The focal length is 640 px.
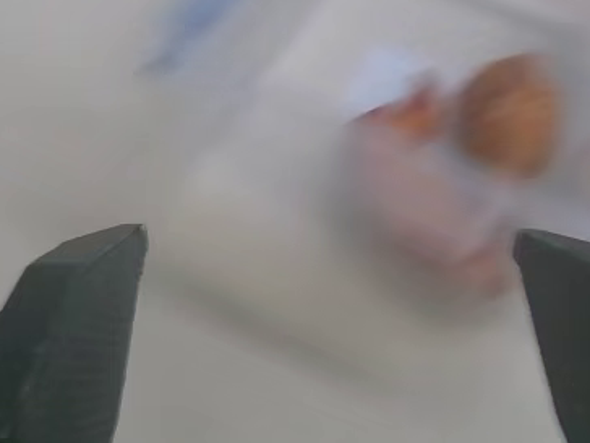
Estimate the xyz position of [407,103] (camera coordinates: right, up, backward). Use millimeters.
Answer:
(41, 43, -231)

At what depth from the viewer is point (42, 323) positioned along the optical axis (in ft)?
0.216

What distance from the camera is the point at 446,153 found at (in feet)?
0.723

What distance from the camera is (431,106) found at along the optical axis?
9.13 inches

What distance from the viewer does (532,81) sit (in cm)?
22.9

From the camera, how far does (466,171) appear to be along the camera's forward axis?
0.710 ft

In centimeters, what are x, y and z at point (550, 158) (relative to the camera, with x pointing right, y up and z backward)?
(9.0, 2.3, -22.6)

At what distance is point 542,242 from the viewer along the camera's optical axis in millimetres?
95

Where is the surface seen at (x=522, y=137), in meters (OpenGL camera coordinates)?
(0.078, 0.029, -0.218)

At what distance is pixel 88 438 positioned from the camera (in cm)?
7.3

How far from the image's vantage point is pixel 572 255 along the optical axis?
0.278 feet

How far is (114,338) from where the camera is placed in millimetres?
84
